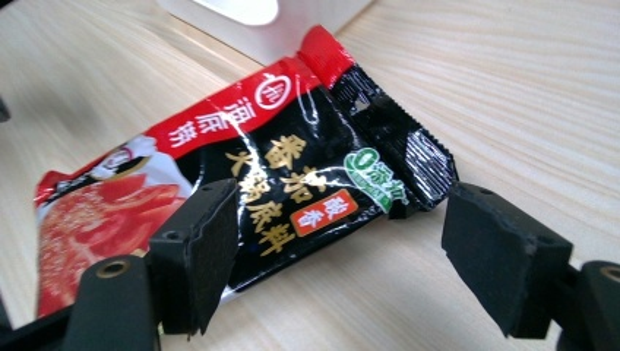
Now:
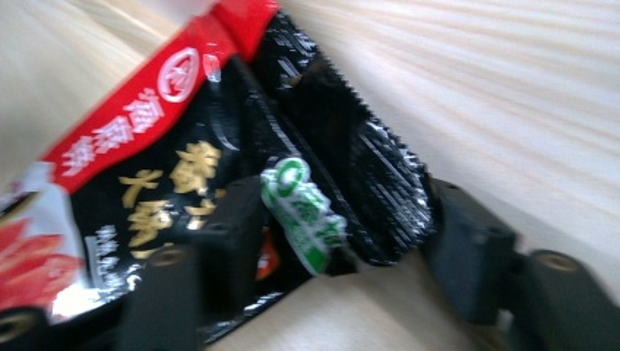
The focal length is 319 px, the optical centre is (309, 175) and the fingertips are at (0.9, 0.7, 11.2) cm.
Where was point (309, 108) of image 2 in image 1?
[377, 121]
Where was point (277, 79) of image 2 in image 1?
[352, 103]
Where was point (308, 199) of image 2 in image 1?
[381, 170]
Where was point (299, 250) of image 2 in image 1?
[374, 198]
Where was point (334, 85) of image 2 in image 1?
[395, 111]
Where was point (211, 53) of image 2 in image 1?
[300, 82]
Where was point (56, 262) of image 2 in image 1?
[178, 202]
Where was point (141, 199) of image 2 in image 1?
[244, 171]
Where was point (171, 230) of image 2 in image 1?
[271, 193]
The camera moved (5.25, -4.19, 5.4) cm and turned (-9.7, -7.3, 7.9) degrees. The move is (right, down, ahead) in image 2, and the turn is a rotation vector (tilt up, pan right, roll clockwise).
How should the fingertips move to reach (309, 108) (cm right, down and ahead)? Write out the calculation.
Match in image 1: (377, 121)
Lens distortion: small
Corrected for the turn = (377, 121) rotated by (9.7, 7.3, -7.9) degrees = (413, 47)
Disparity in x = 413 - 309 = 104 px
Pixels from centre = 413 - 309 = 104 px
Depth = (focal length * move right - pixels from centre * move ahead) / disparity = (319 * 5.25 - 104 * 5.4) / 104 = (1674.75 - 561.6) / 104 = 1113.15 / 104 = 10.7 cm
Right of the camera = (x - centre x) * depth / focal length = (309 - 309) * 10.7 / 319 = 0.0 cm
Down from the camera = (y - centre y) * depth / focal length = (108 - 175) * 10.7 / 319 = -2.2 cm
Offset = (right, down, depth) - fingertips = (0.0, -2.2, 10.7) - (0.9, 0.7, 11.2) = (-0.9, -2.9, -0.5) cm
Would the fingertips close on that exact spot? no
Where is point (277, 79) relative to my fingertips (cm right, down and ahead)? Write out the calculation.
Match in image 1: (352, 103)
Lens distortion: small
Corrected for the turn = (352, 103) rotated by (9.7, 7.3, -7.9) degrees = (383, 32)
Disparity in x = 383 - 277 = 106 px
Pixels from centre = 383 - 309 = 74 px
Depth = (focal length * move right - pixels from centre * move ahead) / disparity = (319 * 5.25 - 74 * 5.4) / 106 = (1674.75 - 399.6) / 106 = 1275.15 / 106 = 12.0 cm
Right of the camera = (x - centre x) * depth / focal length = (277 - 309) * 12.0 / 319 = -1.2 cm
Down from the camera = (y - centre y) * depth / focal length = (79 - 175) * 12.0 / 319 = -3.6 cm
Offset = (right, down, depth) - fingertips = (-1.2, -3.6, 12.0) - (0.9, 0.7, 11.2) = (-2.1, -4.3, 0.8) cm
Would the fingertips close on that exact spot? no
